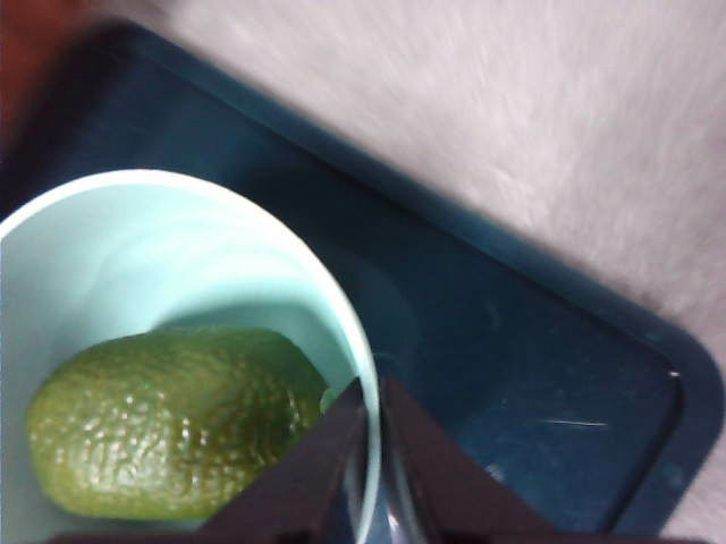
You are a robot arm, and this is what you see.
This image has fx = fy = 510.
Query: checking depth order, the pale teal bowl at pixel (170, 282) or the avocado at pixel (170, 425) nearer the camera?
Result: The avocado
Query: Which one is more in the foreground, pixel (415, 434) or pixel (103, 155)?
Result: Pixel (415, 434)
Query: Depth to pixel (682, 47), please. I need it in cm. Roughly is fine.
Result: Around 17 centimeters
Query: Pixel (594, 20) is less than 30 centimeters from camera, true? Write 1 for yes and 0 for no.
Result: 1
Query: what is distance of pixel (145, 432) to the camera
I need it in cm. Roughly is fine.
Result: Around 12 centimeters
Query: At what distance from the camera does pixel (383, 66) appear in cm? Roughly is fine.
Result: Around 19 centimeters
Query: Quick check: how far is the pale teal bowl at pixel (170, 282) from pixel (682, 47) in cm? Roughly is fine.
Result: Around 19 centimeters
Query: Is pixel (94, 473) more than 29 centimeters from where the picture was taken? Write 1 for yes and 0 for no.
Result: 0
